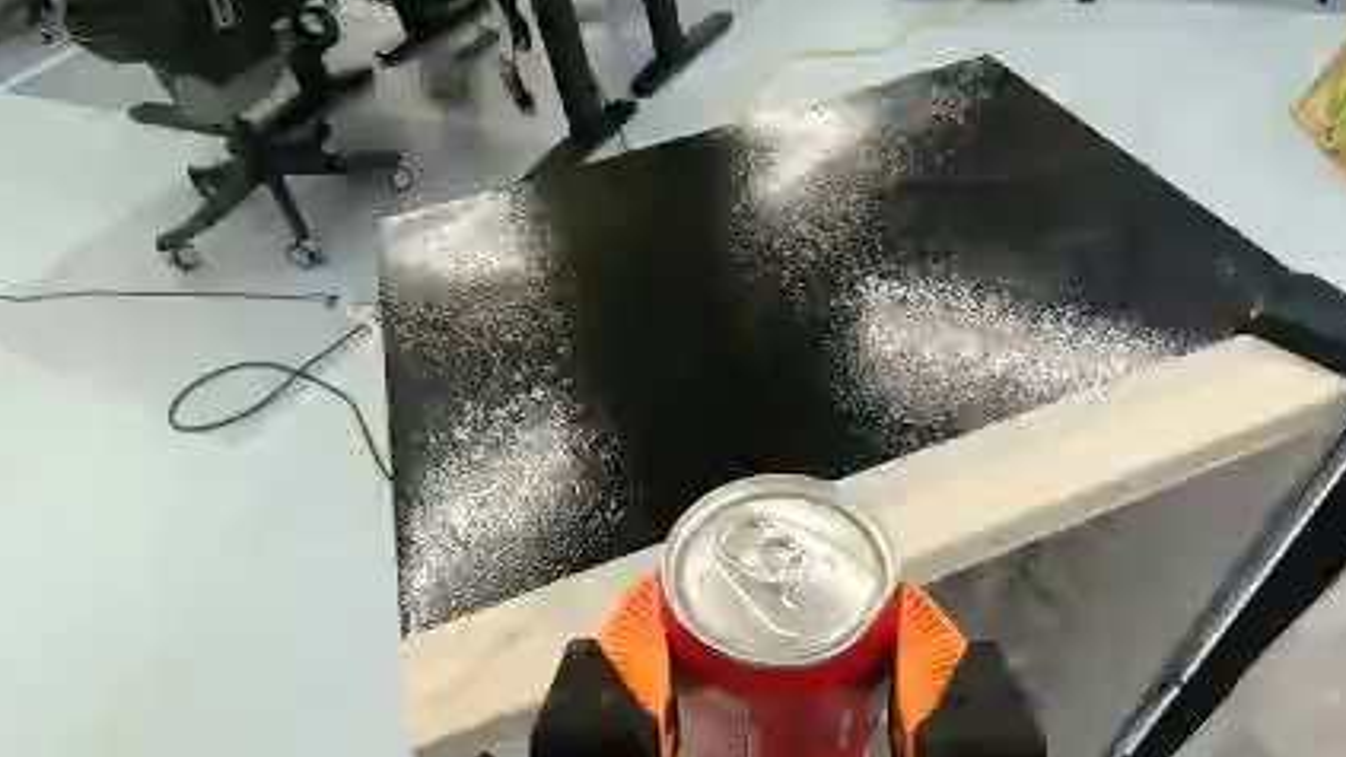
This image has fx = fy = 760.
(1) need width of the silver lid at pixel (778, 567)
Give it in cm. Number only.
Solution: 5.2
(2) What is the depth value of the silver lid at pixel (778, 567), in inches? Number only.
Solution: 6.8
